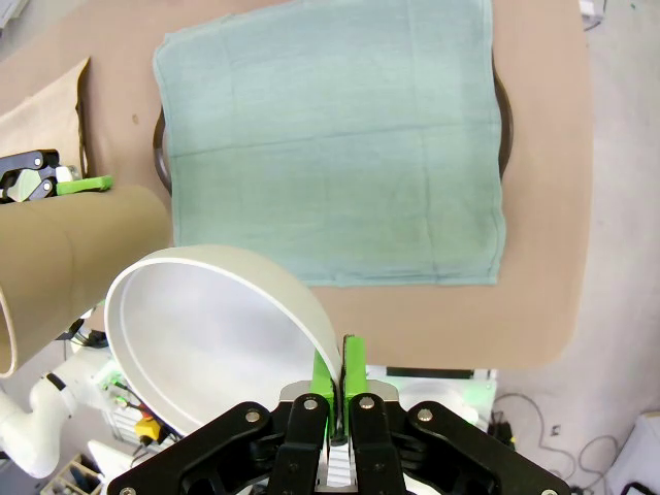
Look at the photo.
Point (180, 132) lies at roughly 442 mm from the camera.
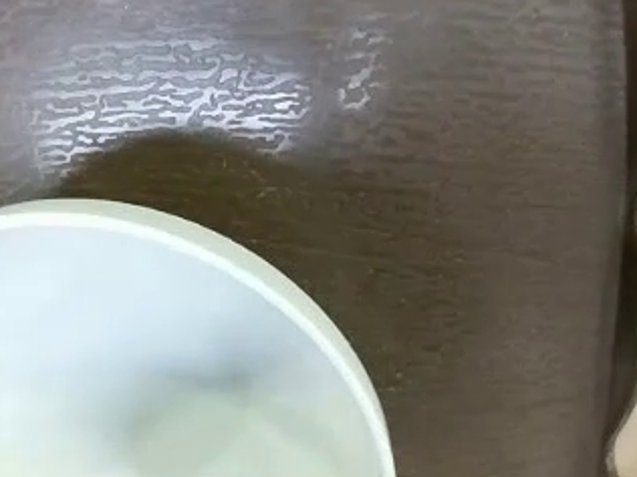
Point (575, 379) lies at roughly 173 mm from the camera.
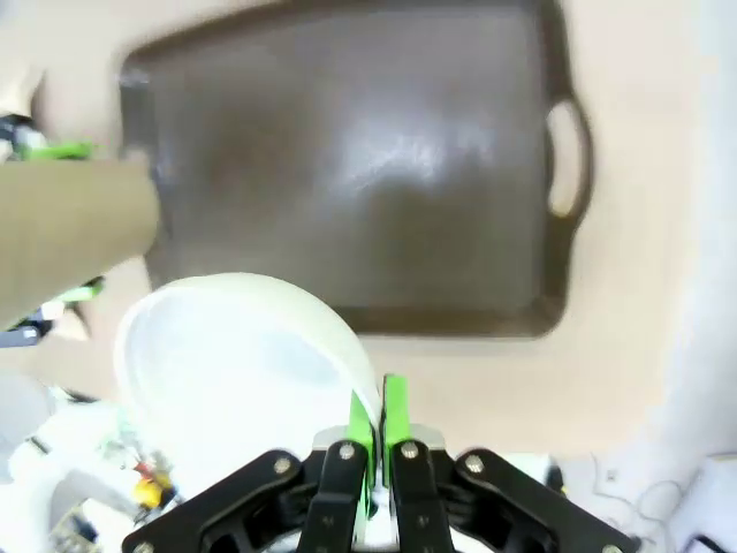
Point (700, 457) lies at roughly 1319 mm from the camera.
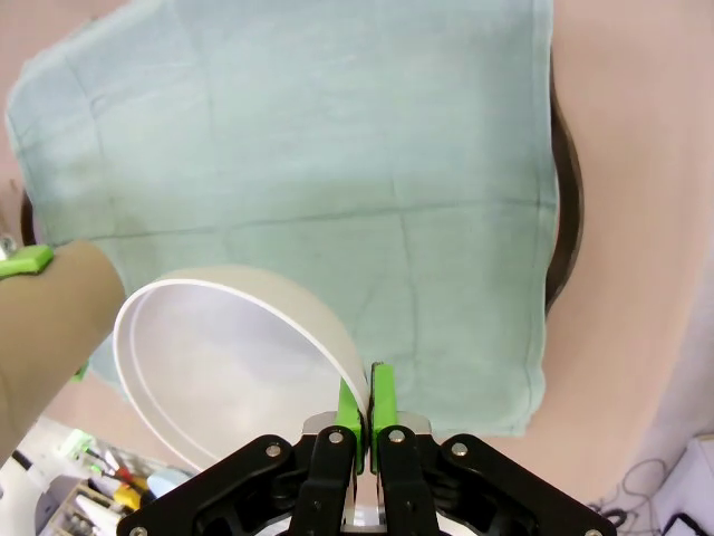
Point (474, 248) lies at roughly 229 mm from the camera.
